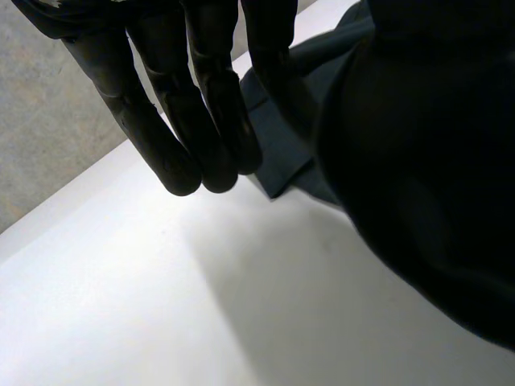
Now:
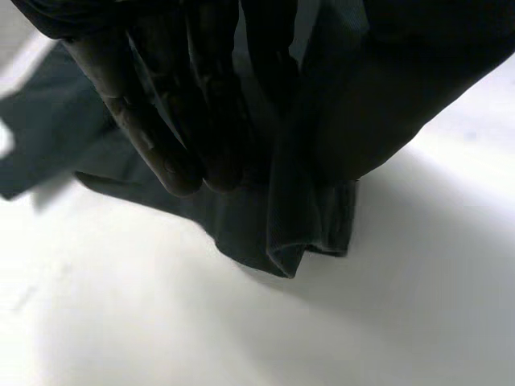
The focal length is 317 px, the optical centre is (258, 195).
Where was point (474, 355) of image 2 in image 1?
out of view
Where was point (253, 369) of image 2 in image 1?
out of view
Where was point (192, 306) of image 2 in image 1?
out of view
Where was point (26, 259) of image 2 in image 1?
out of view
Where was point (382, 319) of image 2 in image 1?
out of view
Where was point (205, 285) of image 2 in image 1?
out of view
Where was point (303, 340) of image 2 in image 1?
out of view
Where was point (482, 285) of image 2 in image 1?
out of view
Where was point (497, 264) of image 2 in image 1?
out of view
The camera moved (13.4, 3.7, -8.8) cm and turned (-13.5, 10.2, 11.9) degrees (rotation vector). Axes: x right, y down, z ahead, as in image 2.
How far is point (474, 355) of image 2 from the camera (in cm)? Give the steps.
Same point in image 1: out of view, so can't triangulate
Depth ≈ 18.6 cm
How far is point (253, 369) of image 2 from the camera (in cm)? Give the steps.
Same point in image 1: out of view, so can't triangulate
Depth ≈ 21.1 cm
